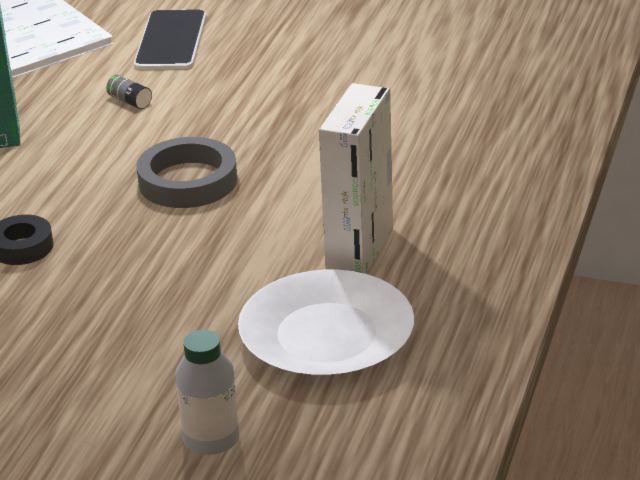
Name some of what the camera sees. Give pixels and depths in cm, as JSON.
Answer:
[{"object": "battery", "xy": [129, 91], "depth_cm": 193.2}, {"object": "plate", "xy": [326, 322], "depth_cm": 158.2}]

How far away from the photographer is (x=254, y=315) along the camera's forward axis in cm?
157.8

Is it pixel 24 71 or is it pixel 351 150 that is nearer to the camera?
pixel 351 150

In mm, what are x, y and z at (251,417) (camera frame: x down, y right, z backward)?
(154, -59, -1478)

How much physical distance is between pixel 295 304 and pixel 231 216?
0.590 feet

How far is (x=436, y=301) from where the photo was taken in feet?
5.279

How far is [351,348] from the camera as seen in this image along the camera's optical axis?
1.547 meters

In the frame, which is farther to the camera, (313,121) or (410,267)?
(313,121)

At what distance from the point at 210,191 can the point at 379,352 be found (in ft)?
1.068

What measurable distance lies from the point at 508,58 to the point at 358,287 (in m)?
0.508

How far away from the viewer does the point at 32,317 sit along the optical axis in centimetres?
161.4

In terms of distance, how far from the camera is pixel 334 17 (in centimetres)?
211.5

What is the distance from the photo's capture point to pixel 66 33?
2.084 meters

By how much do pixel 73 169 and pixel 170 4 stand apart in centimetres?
40.3

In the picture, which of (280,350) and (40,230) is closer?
(280,350)

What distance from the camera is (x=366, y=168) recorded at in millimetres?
1595

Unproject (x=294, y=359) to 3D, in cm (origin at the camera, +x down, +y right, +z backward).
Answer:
(10.7, -2.3, -153.1)

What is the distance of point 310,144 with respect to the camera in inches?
73.24
